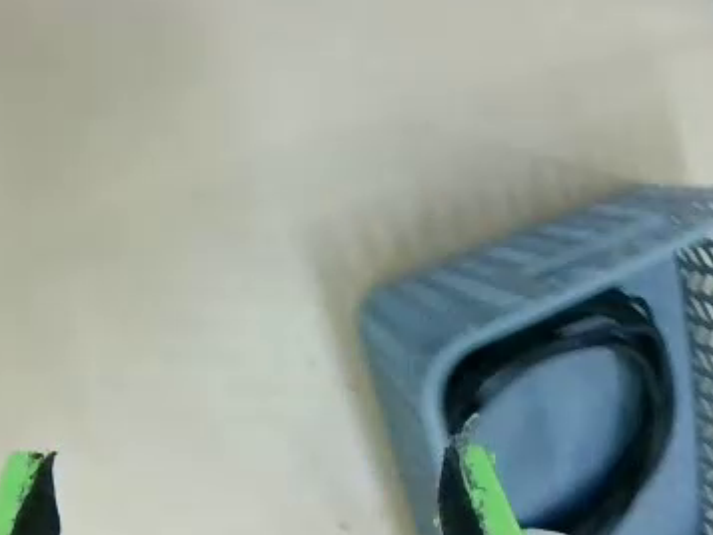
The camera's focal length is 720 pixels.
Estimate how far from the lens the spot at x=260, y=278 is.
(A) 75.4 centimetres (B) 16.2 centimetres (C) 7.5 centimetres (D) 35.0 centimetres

D

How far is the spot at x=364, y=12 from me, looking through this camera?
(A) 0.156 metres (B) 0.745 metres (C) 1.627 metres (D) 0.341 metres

D

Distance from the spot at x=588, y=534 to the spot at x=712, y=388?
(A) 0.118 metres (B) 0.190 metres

A

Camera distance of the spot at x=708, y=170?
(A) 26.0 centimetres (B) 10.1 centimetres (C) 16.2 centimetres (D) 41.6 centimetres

D

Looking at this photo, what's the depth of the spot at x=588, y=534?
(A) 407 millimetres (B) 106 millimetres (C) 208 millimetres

A

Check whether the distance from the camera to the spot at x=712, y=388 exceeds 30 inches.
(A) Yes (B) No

B

